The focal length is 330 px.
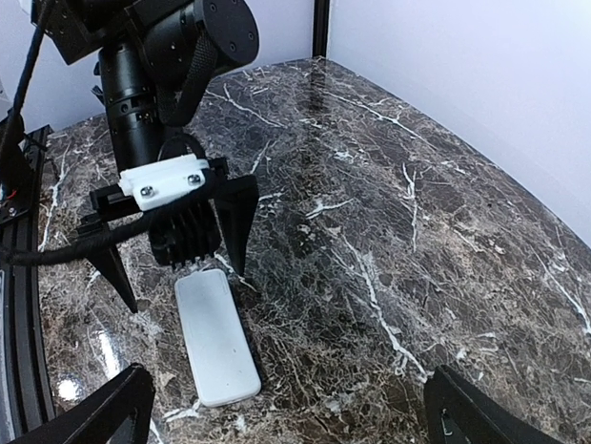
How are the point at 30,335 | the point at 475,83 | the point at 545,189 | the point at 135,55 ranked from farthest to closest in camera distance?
the point at 475,83 → the point at 545,189 → the point at 30,335 → the point at 135,55

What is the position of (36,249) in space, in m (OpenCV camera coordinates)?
(-0.349, 0.037, 0.344)

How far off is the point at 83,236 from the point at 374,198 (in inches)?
13.50

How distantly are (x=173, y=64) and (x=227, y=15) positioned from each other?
0.143 ft

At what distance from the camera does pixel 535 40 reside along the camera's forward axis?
14.27 inches

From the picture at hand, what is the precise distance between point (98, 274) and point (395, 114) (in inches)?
22.09

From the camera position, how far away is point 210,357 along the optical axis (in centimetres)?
25.8

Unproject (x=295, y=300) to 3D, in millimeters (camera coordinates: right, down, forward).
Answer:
(0, 78, 321)

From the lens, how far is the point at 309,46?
825 mm

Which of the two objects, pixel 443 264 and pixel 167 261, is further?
pixel 443 264

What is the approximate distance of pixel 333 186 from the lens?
0.436 m

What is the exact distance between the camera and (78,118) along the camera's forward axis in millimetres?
602

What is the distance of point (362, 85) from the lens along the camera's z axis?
2.210ft

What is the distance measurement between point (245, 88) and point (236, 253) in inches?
19.53

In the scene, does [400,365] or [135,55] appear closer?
[135,55]

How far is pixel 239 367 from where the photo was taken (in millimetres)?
254

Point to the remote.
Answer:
(217, 341)

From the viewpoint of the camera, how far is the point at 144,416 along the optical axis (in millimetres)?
83
